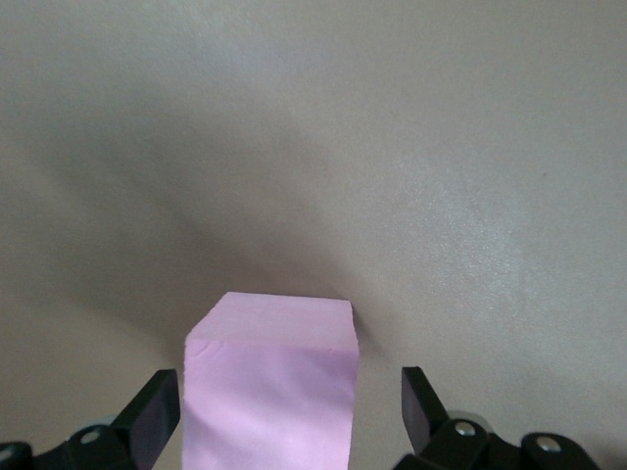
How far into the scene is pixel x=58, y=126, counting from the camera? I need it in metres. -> Around 0.178m.
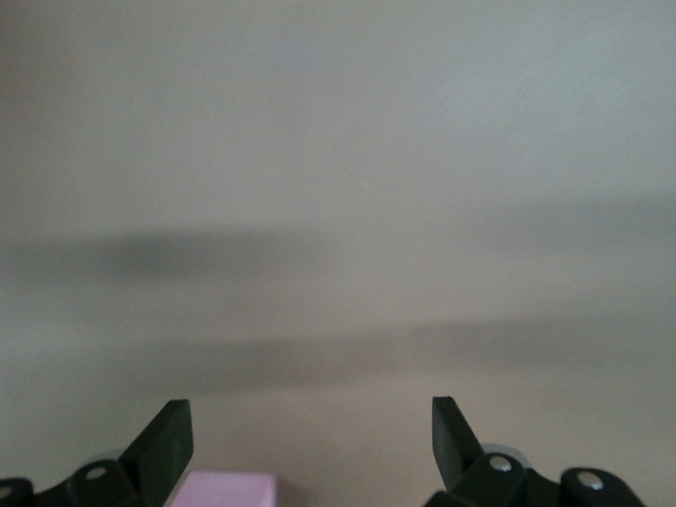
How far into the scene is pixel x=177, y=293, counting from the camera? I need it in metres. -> Around 0.273m.
